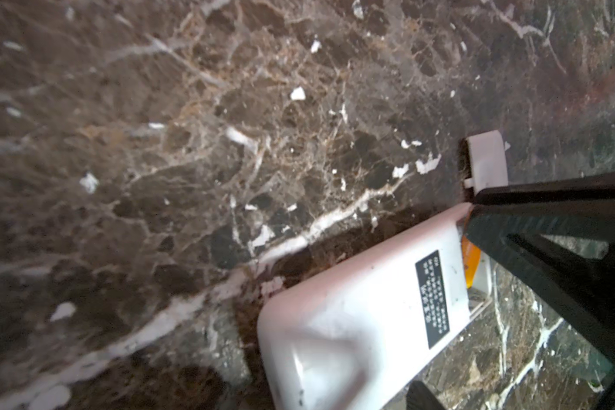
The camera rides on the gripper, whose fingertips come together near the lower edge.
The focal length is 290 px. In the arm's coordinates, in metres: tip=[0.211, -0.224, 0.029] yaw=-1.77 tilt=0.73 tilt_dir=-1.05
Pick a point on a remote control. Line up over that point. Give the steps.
Remote control: at (360, 321)
Going straight down, the gripper lands at: (314, 398)
Gap right in the image ≈ 0.018 m
Gap up in the image ≈ 0.020 m
Image right, in the arm's axes = (cos(yaw), sin(yaw)) = (cos(-1.77), sin(-1.77)) = (-0.198, -0.980)
Image up, in the arm's axes = (-sin(yaw), cos(yaw)) = (0.980, -0.198)
Move = gap right × image right + gap up × image up = 0.018 × (-0.198, -0.980) + 0.020 × (0.980, -0.198) = (0.016, -0.022) m
New position = tip + move = (0.211, -0.224) + (0.016, -0.022) = (0.227, -0.246) m
Length of the move = √(0.016² + (-0.022)²) = 0.027 m
Already lined up (within 0.02 m)? 0.027 ≥ 0.02, so no
